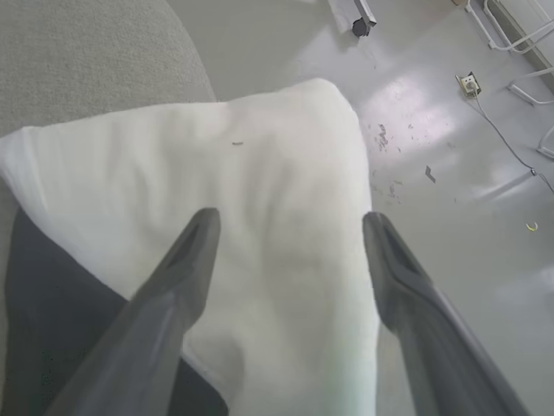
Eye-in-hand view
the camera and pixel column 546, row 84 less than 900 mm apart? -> Nope.
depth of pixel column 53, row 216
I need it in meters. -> 0.135 m.
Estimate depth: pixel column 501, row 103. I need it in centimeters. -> 170.1 cm.
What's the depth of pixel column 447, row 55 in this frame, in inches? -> 60.8 in.
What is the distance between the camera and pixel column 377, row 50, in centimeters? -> 118.1 cm.
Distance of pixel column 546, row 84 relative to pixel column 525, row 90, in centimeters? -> 47.7 cm.
